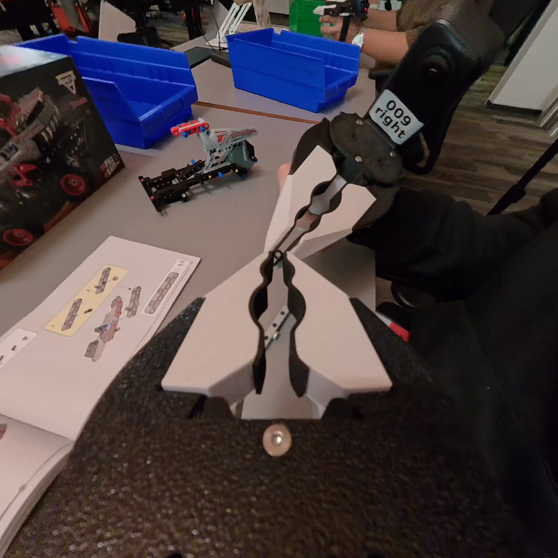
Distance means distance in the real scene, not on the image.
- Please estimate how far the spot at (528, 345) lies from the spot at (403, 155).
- 41.0 in.
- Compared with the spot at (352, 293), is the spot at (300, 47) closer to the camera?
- Nope.
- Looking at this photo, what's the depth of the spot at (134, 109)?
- 20.9 in.
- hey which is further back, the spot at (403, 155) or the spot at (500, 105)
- The spot at (500, 105).
